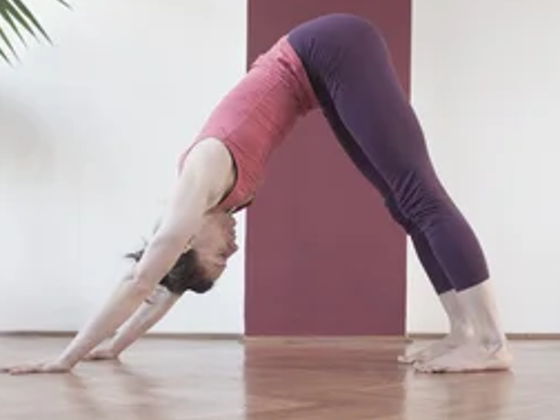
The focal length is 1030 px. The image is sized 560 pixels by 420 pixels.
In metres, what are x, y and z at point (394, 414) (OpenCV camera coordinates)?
(0.18, 0.32, 1.65)

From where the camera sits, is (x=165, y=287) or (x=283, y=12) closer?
(x=165, y=287)

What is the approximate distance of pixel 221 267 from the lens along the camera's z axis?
259 cm

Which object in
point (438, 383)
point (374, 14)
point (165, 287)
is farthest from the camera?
point (374, 14)

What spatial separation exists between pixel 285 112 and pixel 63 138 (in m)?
2.53

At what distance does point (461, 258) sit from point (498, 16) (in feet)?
8.93

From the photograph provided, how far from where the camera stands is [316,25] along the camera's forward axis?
101 inches

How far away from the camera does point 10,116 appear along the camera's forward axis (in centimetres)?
487

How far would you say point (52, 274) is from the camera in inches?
192

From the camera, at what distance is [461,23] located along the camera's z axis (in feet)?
16.0

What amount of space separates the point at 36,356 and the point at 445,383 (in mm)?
1472

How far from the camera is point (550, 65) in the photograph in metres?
4.87

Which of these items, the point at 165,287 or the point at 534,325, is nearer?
the point at 165,287

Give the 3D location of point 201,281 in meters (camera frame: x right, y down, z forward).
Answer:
(-0.19, 0.17, 2.56)

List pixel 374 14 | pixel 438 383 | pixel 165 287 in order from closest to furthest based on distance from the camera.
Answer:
pixel 438 383 < pixel 165 287 < pixel 374 14

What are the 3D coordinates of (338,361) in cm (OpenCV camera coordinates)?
(17, 43, 297)

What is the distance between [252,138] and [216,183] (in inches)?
5.9

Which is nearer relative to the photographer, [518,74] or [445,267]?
[445,267]

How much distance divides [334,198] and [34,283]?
59.4 inches

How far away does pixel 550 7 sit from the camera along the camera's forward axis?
4872 mm

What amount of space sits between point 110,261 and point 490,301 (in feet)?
8.82

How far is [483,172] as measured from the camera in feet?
15.9

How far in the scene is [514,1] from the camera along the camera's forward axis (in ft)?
16.0
